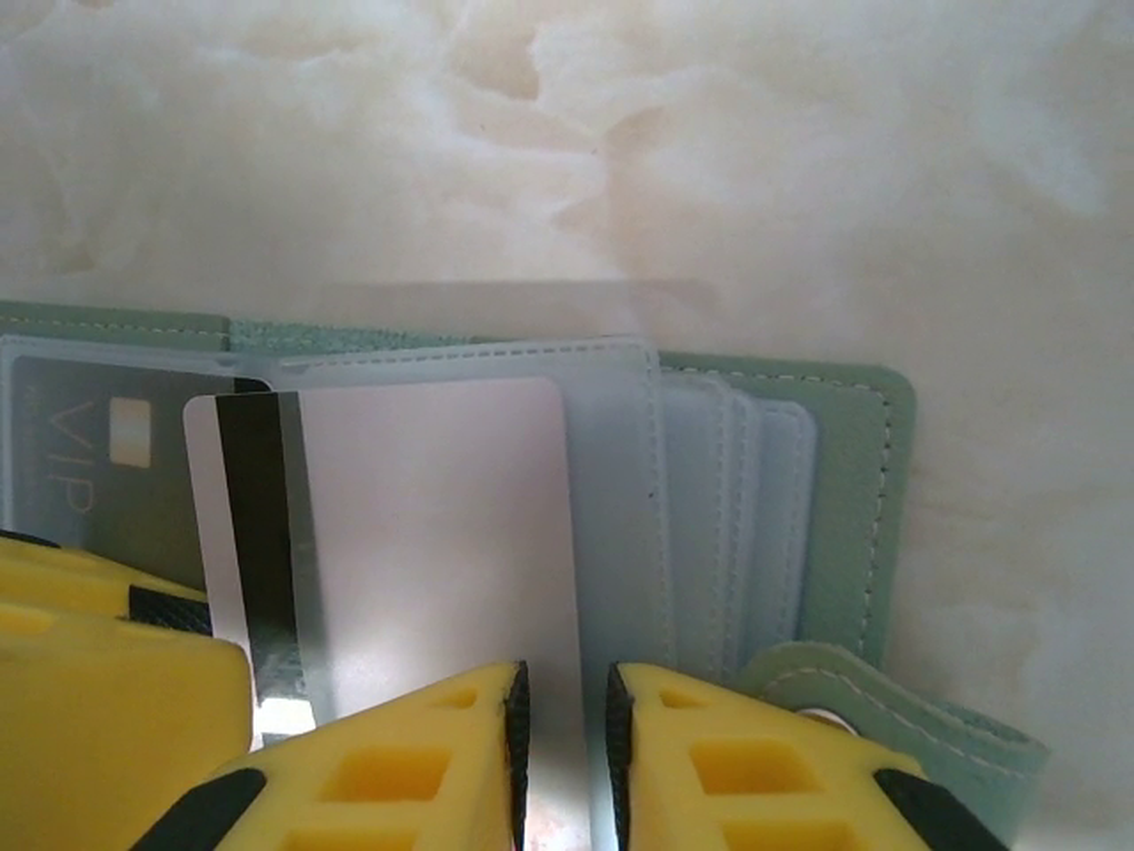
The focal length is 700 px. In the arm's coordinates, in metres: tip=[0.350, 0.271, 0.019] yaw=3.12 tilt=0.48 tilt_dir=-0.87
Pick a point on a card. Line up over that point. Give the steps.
Card: at (387, 523)
Spot straight below the gripper: (571, 696)
Offset right in the image ≈ -0.025 m
Offset up in the image ≈ 0.023 m
Image right, in the arm's axes = (cos(yaw), sin(yaw)) = (cos(3.12), sin(3.12)) = (-1.000, 0.022)
Image up, in the arm's axes = (-sin(yaw), cos(yaw)) = (-0.022, -1.000)
Move = offset right × image right + offset up × image up = -0.025 × (-1.000, 0.022) + 0.023 × (-0.022, -1.000) = (0.024, -0.024) m
Target = tip + move = (0.350, 0.271) + (0.024, -0.024) = (0.374, 0.247) m
Distance to move = √(0.024² + (-0.024)²) = 0.034 m
Lined up to begin with (within 0.02 m)? 0.034 ≥ 0.02, so no
